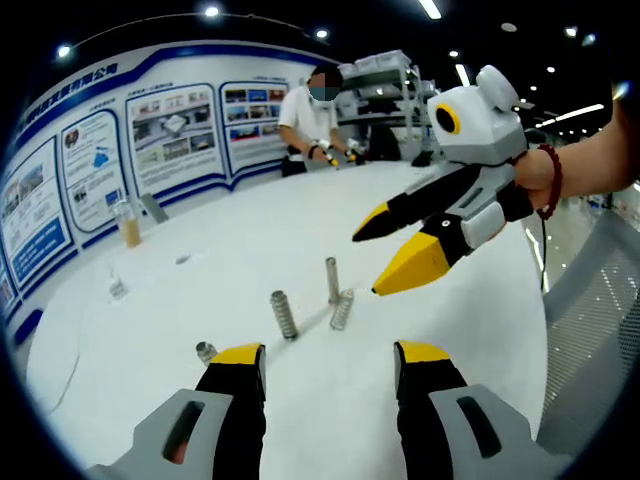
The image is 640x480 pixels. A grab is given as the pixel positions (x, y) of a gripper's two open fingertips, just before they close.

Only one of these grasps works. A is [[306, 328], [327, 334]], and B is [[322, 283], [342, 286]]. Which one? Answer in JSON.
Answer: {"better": "B", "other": "misses"}

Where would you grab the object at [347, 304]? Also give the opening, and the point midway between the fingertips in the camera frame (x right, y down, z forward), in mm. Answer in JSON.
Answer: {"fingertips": [[319, 285], [346, 287]], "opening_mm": 31, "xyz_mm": [8, 45, 226]}

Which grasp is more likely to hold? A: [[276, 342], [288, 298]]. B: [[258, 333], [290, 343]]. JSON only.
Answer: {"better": "A", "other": "misses"}

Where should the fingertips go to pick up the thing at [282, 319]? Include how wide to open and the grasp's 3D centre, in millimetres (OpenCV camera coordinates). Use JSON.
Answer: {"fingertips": [[266, 321], [303, 315]], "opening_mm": 36, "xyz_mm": [-38, 70, 190]}

